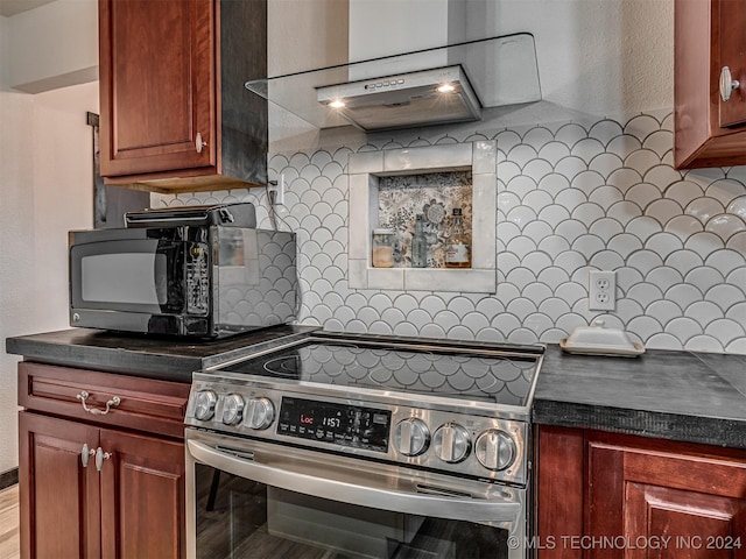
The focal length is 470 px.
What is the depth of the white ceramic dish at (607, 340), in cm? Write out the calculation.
Opposite edges: (559, 342), (644, 347)
True size ≈ 23.4 cm
Size in the image = √((644 − 559)² + (347 − 342)²) = 85 px
Distance from the camera = focal length × true size / size in the image = 470 × 23.4 / 85 = 129.4 cm
